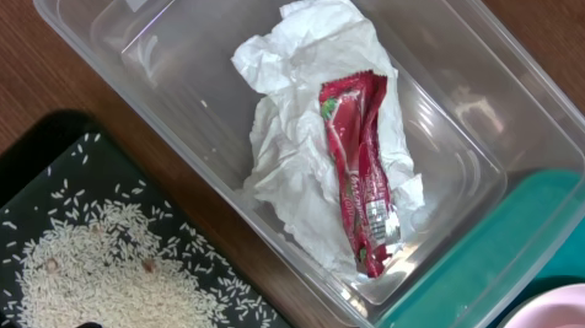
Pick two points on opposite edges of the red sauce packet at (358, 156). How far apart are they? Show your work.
Physical size ≈ 13.7 cm
Edge pixels: (352, 75), (369, 276)
Size in the image = sqrt((369 - 352)^2 + (276 - 75)^2) = 202 px
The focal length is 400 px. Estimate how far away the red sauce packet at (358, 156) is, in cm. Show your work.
Depth = focal length * physical size / size in the image = 400 * 13.7 / 202 = 27.1 cm
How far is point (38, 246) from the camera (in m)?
0.304
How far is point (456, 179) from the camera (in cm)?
33.9
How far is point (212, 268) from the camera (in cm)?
31.8
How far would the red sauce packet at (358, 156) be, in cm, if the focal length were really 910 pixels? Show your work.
Depth = focal length * physical size / size in the image = 910 * 13.7 / 202 = 61.7 cm
